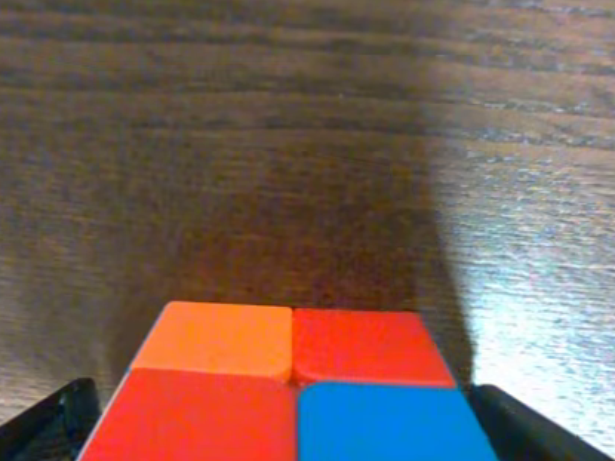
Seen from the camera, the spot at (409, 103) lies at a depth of 8.4 centimeters.
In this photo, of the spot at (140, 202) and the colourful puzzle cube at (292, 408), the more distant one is the spot at (140, 202).
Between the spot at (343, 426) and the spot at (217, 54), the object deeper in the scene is the spot at (217, 54).
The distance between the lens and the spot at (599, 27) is 8.2 centimeters.
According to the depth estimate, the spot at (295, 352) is 7.6 centimeters from the camera.
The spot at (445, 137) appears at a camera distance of 8.6 centimeters.
